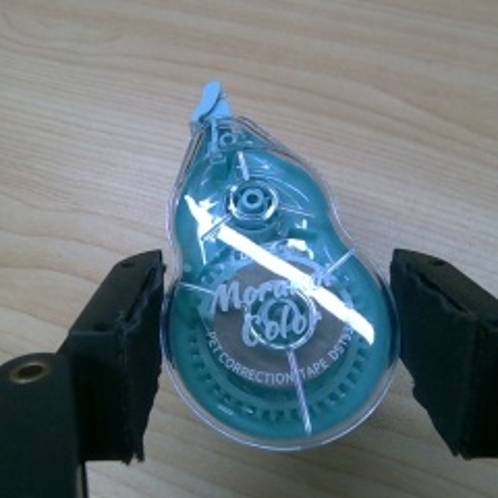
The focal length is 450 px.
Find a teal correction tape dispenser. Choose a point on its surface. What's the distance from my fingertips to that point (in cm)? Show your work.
Where the fingertips would meet: at (273, 275), depth ≈ 11.2 cm
Teal correction tape dispenser: at (279, 320), depth ≈ 8.0 cm
Forward = object depth - fingertip depth = 8.0 - 11.2 = -3.2 cm
Right of the fingertips ≈ -0.2 cm
Down from the fingertips ≈ 0.6 cm
Total distance = √(forward² + right² + down²) = √((-3.2)² + (-0.2)² + 0.6²) = 3.3 cm
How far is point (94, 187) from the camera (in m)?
0.188
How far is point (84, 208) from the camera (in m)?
0.184
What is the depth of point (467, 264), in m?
0.155
